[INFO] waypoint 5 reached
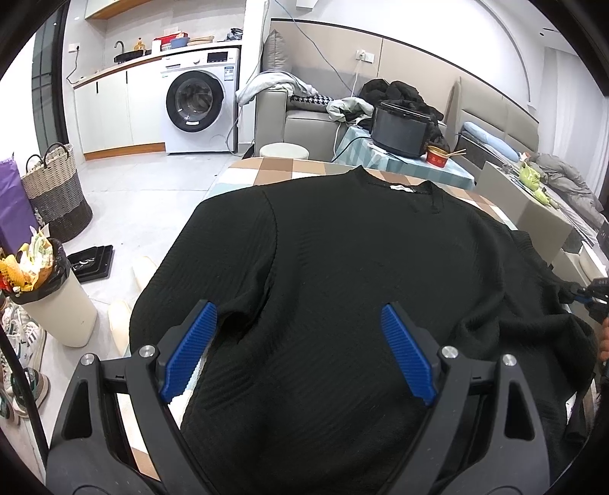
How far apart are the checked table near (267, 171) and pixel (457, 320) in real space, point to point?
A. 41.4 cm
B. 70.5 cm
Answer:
A.
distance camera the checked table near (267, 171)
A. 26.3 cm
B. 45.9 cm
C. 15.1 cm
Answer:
B.
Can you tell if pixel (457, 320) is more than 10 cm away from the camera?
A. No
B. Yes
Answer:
B.
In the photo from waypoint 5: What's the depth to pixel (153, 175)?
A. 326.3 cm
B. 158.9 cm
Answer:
B.
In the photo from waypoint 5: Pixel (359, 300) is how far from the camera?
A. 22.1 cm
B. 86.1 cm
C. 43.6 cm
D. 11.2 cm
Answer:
A.
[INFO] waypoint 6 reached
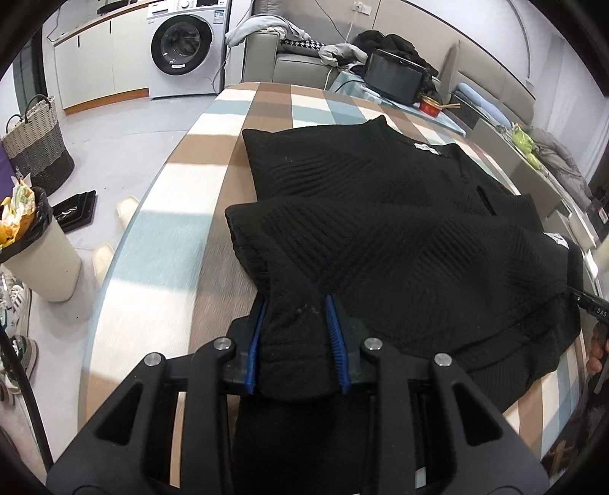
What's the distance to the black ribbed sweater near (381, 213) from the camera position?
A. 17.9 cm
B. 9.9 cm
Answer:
A.
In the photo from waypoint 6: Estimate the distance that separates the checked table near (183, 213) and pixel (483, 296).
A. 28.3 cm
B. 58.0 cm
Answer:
A.
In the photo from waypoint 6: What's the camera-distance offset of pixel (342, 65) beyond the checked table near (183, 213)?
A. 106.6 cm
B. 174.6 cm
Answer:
A.
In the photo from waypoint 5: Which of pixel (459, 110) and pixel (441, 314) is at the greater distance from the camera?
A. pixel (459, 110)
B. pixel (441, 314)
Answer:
A.
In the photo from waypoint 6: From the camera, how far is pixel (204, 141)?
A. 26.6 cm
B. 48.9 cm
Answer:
A.
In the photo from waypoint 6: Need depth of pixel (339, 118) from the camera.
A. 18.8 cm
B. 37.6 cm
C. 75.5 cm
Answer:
B.
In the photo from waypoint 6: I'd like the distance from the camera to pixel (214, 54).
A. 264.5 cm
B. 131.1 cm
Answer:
B.
